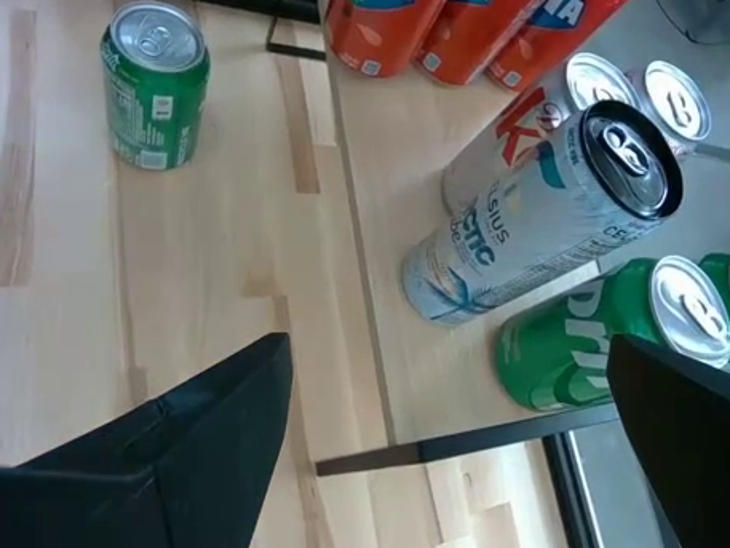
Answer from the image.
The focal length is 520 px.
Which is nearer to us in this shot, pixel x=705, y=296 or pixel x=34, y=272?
pixel x=705, y=296
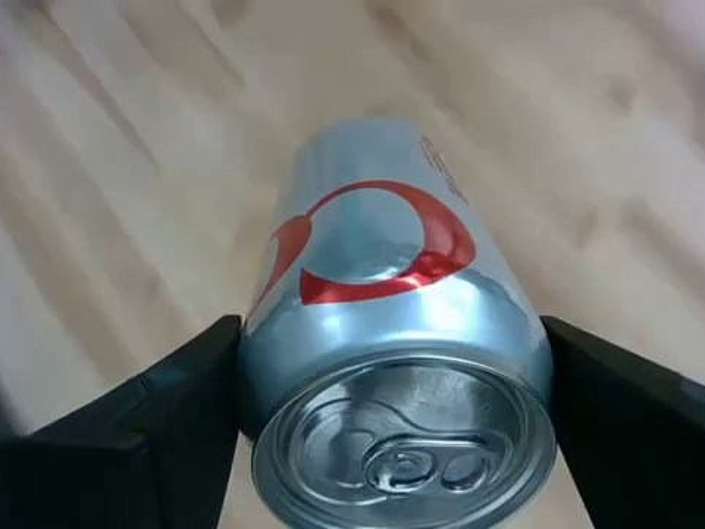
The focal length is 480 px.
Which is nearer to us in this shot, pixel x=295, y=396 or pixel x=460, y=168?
pixel x=295, y=396
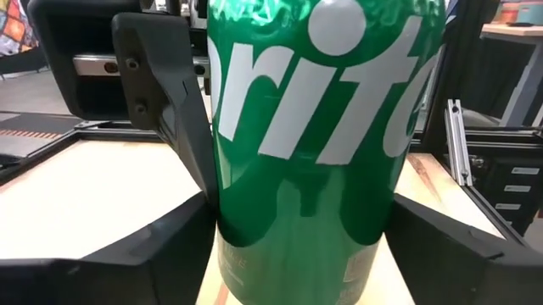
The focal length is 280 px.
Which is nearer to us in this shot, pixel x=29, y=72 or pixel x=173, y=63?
pixel x=173, y=63
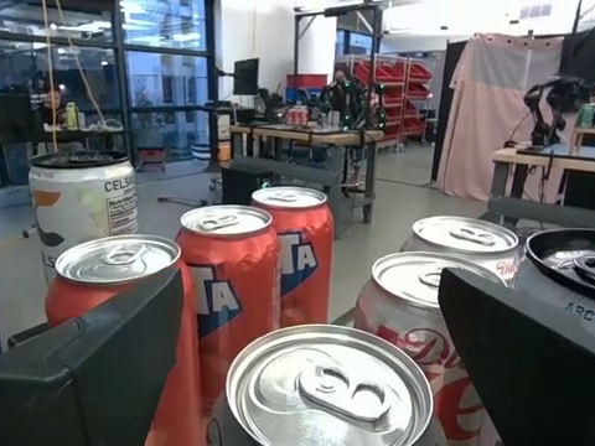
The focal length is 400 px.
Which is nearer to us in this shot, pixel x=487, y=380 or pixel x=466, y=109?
pixel x=487, y=380
